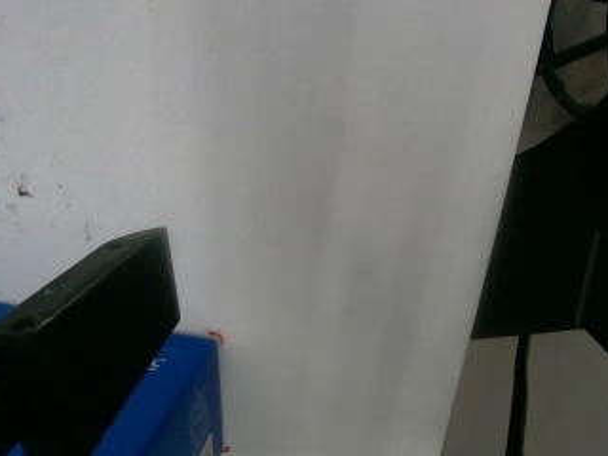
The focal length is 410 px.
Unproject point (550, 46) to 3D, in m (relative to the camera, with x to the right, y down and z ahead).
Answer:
(0.375, -0.277, 0.599)

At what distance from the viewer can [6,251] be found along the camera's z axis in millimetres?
263

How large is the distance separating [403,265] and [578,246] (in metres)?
0.182

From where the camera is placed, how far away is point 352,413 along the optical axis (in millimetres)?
257

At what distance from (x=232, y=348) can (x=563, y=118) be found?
26.38 inches

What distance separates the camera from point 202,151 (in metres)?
0.213

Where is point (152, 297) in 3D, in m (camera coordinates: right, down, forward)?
(-0.031, 0.015, 0.089)

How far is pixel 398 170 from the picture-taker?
19.6 centimetres

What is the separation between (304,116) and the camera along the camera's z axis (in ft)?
0.643

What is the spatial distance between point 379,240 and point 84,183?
163 millimetres

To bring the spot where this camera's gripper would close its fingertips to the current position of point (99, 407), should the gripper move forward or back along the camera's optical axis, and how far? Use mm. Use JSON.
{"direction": "back", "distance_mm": 38}

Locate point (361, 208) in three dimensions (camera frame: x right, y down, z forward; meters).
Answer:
(0.029, -0.010, 0.207)

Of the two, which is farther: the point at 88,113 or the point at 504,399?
the point at 504,399

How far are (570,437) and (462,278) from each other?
1.086m

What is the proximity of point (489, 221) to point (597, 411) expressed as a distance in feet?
3.464

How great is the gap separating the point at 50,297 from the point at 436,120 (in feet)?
0.541

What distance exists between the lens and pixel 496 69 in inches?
6.77

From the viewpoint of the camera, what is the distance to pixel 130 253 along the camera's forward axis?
8.2 centimetres

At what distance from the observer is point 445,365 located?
23.1 centimetres

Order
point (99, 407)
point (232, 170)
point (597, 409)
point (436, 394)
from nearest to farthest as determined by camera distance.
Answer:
1. point (99, 407)
2. point (232, 170)
3. point (436, 394)
4. point (597, 409)

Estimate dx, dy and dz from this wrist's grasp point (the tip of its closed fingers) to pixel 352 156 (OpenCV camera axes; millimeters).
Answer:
(6, -42, 86)

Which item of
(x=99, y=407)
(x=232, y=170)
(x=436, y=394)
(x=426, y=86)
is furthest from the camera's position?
(x=436, y=394)

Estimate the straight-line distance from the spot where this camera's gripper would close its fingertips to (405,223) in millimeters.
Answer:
99

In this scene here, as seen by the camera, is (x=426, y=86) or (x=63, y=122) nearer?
(x=426, y=86)

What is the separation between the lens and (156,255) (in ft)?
0.296

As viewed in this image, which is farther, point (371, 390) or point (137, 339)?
point (371, 390)

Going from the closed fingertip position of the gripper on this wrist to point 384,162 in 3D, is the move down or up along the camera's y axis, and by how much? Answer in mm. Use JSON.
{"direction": "up", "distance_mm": 39}
